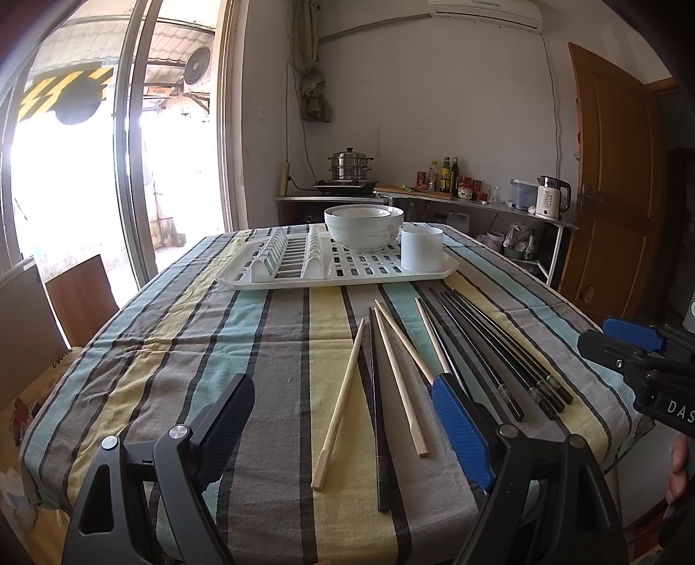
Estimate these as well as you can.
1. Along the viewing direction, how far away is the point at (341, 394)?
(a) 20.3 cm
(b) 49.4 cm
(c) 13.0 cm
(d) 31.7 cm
a
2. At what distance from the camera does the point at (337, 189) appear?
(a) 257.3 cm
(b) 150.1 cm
b
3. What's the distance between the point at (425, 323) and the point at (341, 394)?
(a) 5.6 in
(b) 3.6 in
a
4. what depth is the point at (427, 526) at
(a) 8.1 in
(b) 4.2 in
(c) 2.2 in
b
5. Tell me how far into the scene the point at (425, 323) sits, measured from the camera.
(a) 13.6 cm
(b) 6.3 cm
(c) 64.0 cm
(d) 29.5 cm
d
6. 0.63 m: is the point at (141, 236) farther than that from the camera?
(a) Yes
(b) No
a
